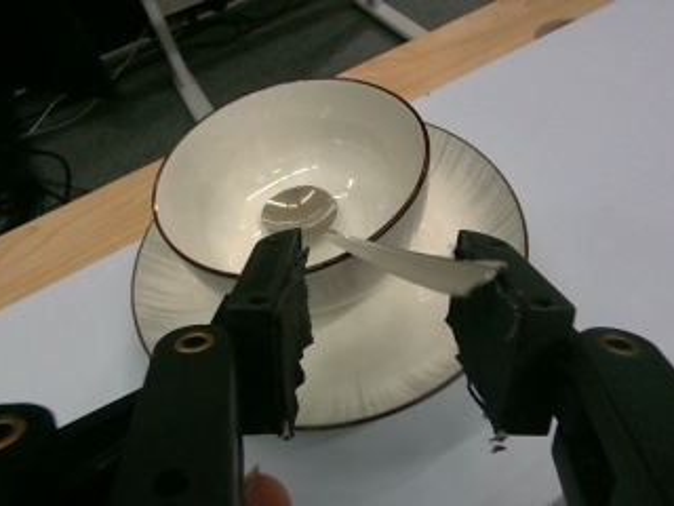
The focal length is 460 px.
Quick one: depth of the white bowl at (293,173)? Reply in plain English. Answer: Approximately 23.0 cm.
From this vantage point, how far off is the white ribbed plate at (386,351)? Reply in plain English. Answer: 19.7 cm.
How distant is the white bowl at (293,173) from the white ribbed plate at (386,351)? Reply in plain English. Answer: I'd say 9.8 cm.
Which one is more in the foreground, pixel (137,222) or pixel (411,477)? Reply in plain English. Answer: Pixel (411,477) is closer.
Let me check the distance from pixel (565,332) to pixel (517,287). Reply in plain English. Answer: I get 1.1 cm.
How far does the camera sit from pixel (563,161)? Reply in plain English. Answer: That's 25.8 cm.
Identify the one closer to the camera: pixel (517,287) or pixel (630,182). Reply in plain English. Answer: Pixel (517,287) sits closer.
please estimate depth for pixel (1,104)
Reply in plain English. Answer: That's 148.0 cm.
